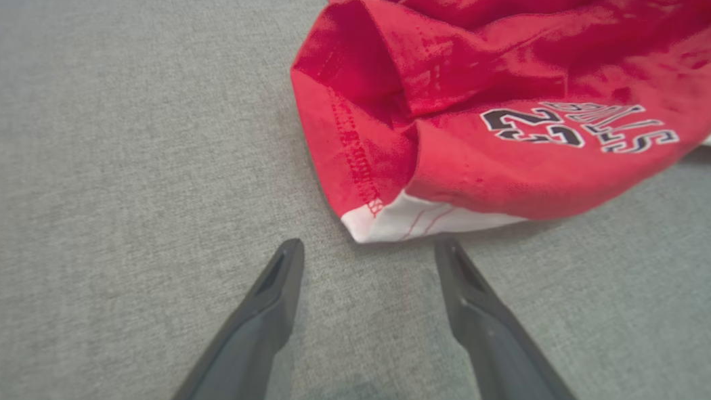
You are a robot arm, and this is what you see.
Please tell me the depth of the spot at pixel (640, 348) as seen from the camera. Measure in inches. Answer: 4.7 inches
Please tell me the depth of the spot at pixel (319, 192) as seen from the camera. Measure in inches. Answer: 5.1 inches
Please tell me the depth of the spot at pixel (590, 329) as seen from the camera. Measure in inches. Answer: 4.7 inches
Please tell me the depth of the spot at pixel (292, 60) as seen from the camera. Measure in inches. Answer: 6.6 inches
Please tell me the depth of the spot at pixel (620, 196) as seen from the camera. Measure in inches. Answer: 5.9 inches
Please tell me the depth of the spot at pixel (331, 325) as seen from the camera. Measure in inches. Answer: 4.3 inches
